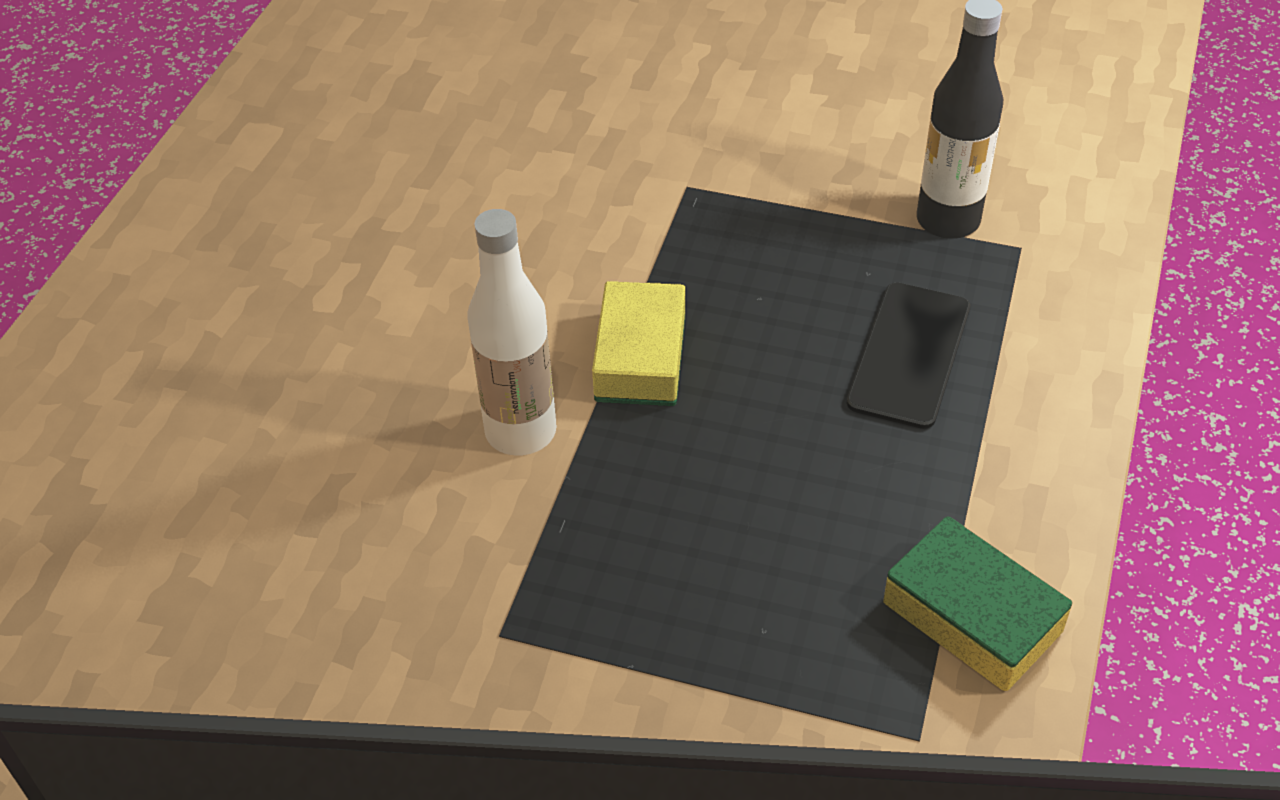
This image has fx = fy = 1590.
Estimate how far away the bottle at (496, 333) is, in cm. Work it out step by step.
Physical size ≈ 5.9 cm
Opposite edges: (470, 337), (546, 326)
Size in pixels = sqrt((546 - 470)^2 + (337 - 326)^2) = 77 px
Distance from the camera = focal length * physical size / size in pixels = 1590 * 5.9 / 77 = 121.8 cm
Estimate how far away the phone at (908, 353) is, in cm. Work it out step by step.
Physical size ≈ 7.4 cm
Opposite edges: (867, 341), (951, 367)
Size in pixels = sqrt((951 - 867)^2 + (367 - 341)^2) = 88 px
Distance from the camera = focal length * physical size / size in pixels = 1590 * 7.4 / 88 = 133.7 cm
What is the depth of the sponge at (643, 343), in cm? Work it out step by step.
Physical size ≈ 7.1 cm
Opposite edges: (597, 339), (681, 347)
Size in pixels = sqrt((681 - 597)^2 + (347 - 339)^2) = 84 px
Distance from the camera = focal length * physical size / size in pixels = 1590 * 7.1 / 84 = 134.4 cm
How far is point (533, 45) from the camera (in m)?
1.669
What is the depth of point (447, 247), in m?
1.470
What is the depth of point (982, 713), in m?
1.141
